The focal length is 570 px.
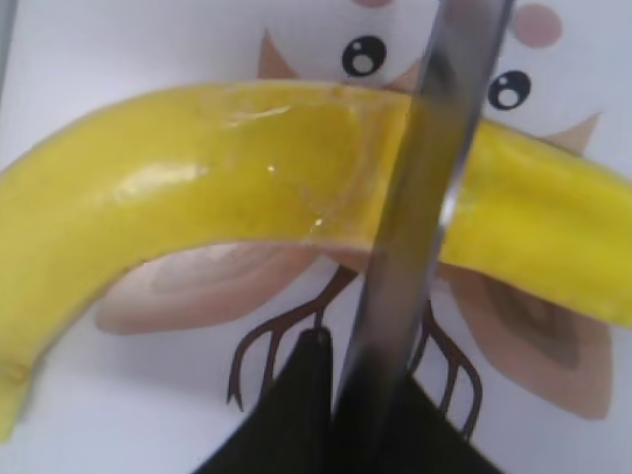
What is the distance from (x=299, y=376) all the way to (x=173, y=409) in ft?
0.233

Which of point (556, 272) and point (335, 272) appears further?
point (335, 272)

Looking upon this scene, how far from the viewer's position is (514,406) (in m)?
0.160

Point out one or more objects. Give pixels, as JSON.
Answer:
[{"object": "blade", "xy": [424, 187]}]

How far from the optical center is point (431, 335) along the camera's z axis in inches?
6.13

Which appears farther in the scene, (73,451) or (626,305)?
(73,451)

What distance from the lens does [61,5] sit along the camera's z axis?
0.139 m

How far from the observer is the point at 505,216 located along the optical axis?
119mm

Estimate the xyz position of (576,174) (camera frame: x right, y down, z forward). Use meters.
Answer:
(0.055, -0.013, 0.121)

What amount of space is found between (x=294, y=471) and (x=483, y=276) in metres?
0.096

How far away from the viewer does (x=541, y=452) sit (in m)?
0.163

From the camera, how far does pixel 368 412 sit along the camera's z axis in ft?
0.285

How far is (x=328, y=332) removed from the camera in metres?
0.154

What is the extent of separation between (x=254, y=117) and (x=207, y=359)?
0.071 m

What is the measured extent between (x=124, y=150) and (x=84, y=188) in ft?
0.036

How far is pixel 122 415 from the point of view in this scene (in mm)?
155

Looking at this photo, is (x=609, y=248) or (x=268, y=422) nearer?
(x=268, y=422)

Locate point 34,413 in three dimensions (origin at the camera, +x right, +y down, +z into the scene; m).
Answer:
(-0.073, 0.046, 0.154)
